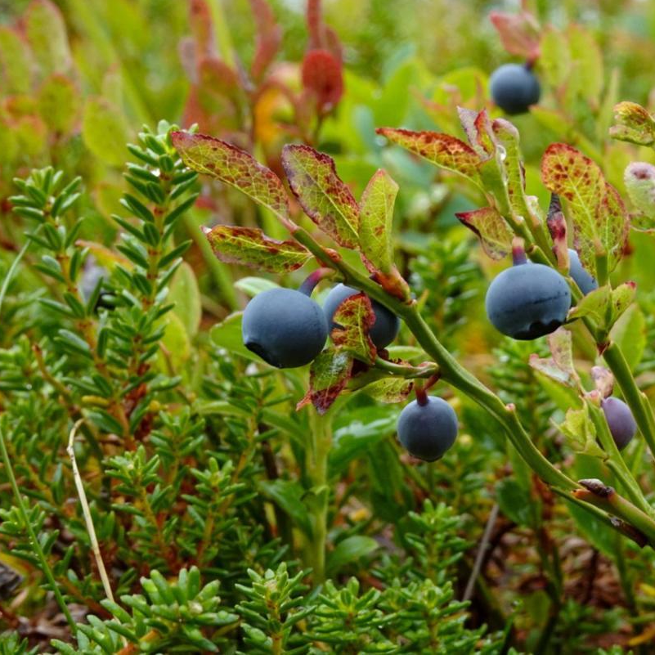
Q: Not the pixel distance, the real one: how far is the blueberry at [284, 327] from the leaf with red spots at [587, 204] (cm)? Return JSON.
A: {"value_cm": 3}
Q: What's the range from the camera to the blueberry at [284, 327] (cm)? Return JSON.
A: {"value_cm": 13}
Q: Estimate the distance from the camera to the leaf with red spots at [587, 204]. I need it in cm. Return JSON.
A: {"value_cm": 14}
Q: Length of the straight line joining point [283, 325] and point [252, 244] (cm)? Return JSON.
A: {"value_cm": 1}
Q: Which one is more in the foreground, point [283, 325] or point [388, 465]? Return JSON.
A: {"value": "point [283, 325]"}
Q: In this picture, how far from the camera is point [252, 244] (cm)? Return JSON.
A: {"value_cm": 13}
